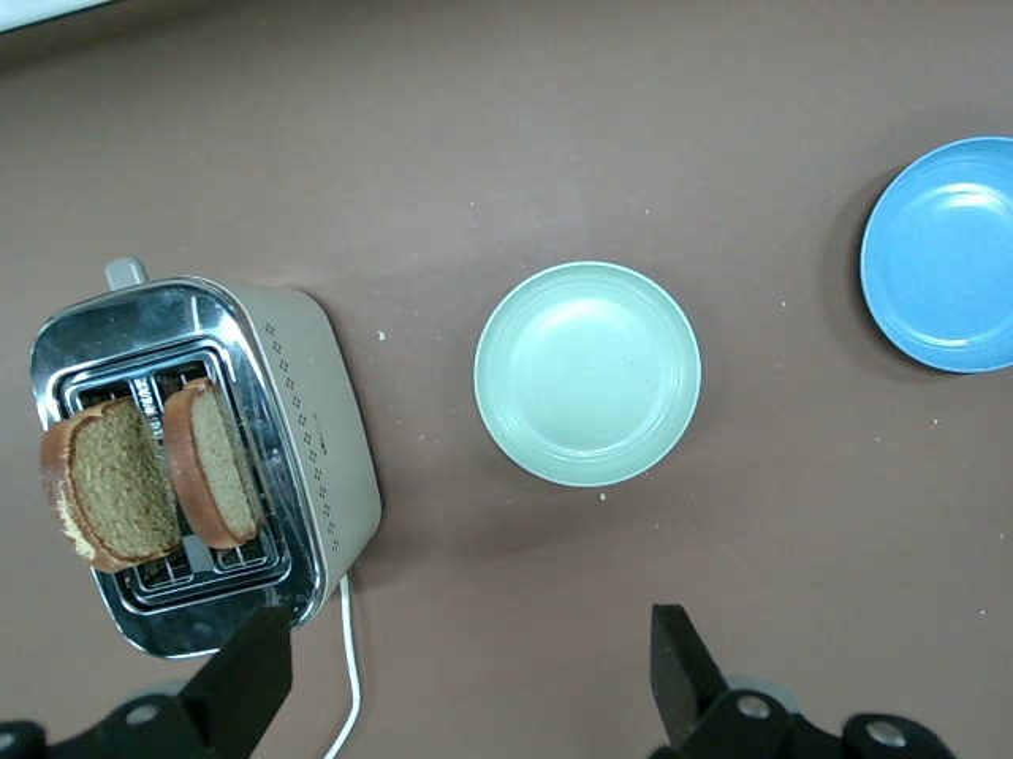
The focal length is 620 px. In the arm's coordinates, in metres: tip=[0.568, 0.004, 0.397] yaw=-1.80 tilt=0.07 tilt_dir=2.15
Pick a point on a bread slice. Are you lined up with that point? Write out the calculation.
Bread slice: pixel (103, 478)
Going straight down, the gripper lands at: (520, 394)
Error right in the picture ≈ -0.252 m
Error up in the picture ≈ -0.019 m
Picture right, in the arm's axes = (cos(yaw), sin(yaw)) = (cos(-1.80), sin(-1.80)) = (-0.227, -0.974)
Picture up, in the arm's axes = (-sin(yaw), cos(yaw)) = (0.974, -0.227)
Move = error right × picture right + error up × picture up = -0.252 × (-0.227, -0.974) + (-0.019) × (0.974, -0.227) = (0.039, 0.250) m
Target = tip + move = (0.568, 0.004) + (0.039, 0.250) = (0.607, 0.254) m
Length of the move = √(0.039² + 0.250²) = 0.253 m
Lined up (within 0.02 m)? 0.253 ≥ 0.02, so no
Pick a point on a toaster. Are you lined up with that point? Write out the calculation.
Toaster: pixel (143, 339)
Going straight down, the gripper lands at: (520, 394)
Error right in the picture ≈ -0.234 m
Error up in the picture ≈ 0.066 m
Picture right, in the arm's axes = (cos(yaw), sin(yaw)) = (cos(-1.80), sin(-1.80)) = (-0.227, -0.974)
Picture up, in the arm's axes = (-sin(yaw), cos(yaw)) = (0.974, -0.227)
Move = error right × picture right + error up × picture up = -0.234 × (-0.227, -0.974) + 0.066 × (0.974, -0.227) = (0.117, 0.213) m
Target = tip + move = (0.568, 0.004) + (0.117, 0.213) = (0.685, 0.217) m
Length of the move = √(0.117² + 0.213²) = 0.243 m
Lined up (within 0.02 m)? 0.243 ≥ 0.02, so no
